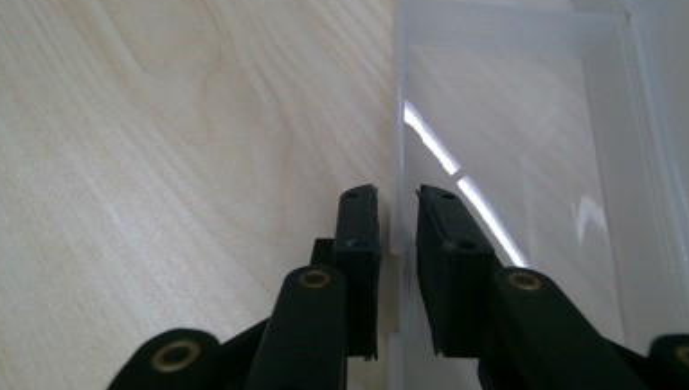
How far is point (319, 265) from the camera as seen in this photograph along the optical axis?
0.257 feet

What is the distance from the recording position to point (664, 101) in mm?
134

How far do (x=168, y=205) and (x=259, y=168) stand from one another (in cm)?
2.9

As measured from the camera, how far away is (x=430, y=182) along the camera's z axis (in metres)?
0.12

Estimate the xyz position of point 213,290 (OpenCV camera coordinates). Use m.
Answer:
(-0.036, 0.026, 0.110)

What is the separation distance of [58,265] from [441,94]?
0.413 feet

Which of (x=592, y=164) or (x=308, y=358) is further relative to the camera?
(x=592, y=164)

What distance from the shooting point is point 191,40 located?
13.3cm

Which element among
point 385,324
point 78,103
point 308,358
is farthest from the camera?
point 78,103

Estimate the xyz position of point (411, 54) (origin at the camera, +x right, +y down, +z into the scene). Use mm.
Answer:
(23, -49, 135)

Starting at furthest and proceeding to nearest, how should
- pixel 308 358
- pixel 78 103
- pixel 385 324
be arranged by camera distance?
pixel 78 103 → pixel 385 324 → pixel 308 358

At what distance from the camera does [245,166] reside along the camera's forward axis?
4.76 inches

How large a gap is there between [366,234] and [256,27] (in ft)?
0.31

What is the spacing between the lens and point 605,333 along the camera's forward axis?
11.1 cm

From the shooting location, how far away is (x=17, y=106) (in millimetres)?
124

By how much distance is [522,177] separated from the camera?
0.12 m

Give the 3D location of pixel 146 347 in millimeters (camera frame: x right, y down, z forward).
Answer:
(-29, 22, 58)

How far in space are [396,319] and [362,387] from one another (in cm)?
2.0

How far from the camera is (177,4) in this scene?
137 millimetres

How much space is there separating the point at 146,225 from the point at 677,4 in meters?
0.21

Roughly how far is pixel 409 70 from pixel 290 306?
98 millimetres

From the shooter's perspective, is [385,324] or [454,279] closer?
[454,279]

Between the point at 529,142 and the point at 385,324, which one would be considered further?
the point at 529,142
